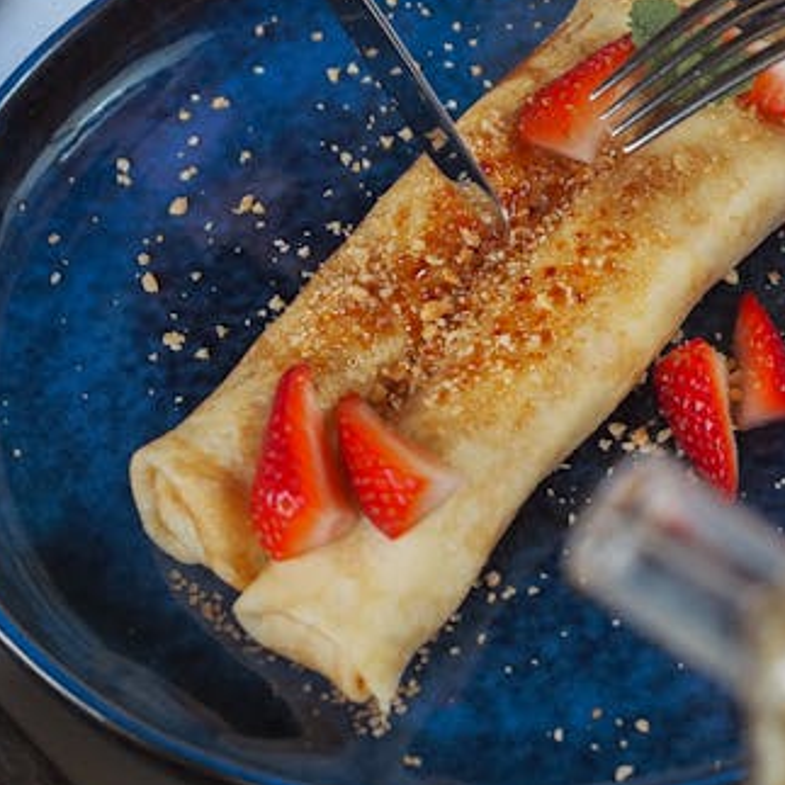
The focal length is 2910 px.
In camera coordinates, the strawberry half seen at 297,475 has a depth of 527 millimetres.
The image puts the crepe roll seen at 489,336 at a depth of 562 millimetres.
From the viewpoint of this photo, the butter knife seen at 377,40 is 594 millimetres away.
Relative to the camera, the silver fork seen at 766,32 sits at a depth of 562 millimetres.
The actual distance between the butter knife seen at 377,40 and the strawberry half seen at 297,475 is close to 108 millimetres.
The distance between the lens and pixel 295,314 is 565 millimetres.
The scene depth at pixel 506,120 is 592 millimetres.
